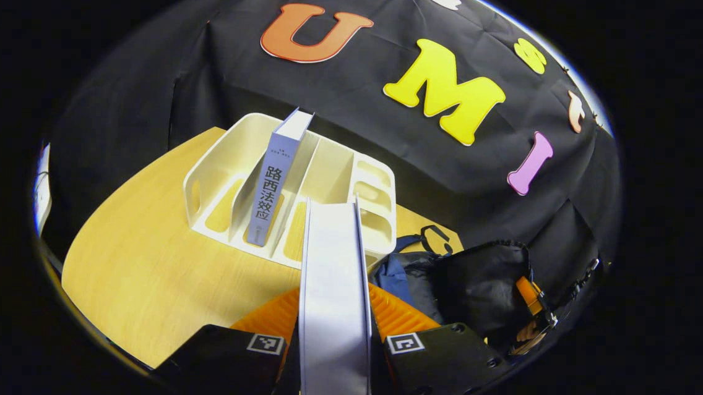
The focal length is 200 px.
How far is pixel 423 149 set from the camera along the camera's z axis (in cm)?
58.6

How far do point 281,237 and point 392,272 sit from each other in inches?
9.71

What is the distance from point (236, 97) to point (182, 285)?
0.589 m

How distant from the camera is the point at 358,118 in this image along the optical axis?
0.533 meters

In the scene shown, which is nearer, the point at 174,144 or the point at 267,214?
the point at 267,214

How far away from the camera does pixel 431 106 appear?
0.501m

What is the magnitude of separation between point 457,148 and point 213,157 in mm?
667

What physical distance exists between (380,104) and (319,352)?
23.49 inches

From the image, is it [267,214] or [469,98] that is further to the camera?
[469,98]

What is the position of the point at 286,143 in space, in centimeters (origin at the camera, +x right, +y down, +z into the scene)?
(-7.0, -6.9, 20.3)

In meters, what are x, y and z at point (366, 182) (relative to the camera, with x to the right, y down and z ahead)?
(0.028, -0.034, 0.382)

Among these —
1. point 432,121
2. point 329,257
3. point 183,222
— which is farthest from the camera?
point 432,121

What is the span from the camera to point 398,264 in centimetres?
41.5

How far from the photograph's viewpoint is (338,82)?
46.6 centimetres

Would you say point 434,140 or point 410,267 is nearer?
point 410,267

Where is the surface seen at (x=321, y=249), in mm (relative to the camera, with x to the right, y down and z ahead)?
(-19, 38, 123)

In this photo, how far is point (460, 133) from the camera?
1.780 feet

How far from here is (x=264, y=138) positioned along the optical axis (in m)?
0.377

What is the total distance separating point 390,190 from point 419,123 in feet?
1.021

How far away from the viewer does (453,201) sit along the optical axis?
0.698 m

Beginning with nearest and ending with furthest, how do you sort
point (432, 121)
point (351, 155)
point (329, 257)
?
point (329, 257) → point (351, 155) → point (432, 121)

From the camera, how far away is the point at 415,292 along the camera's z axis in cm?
42.8

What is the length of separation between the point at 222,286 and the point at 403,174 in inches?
23.81
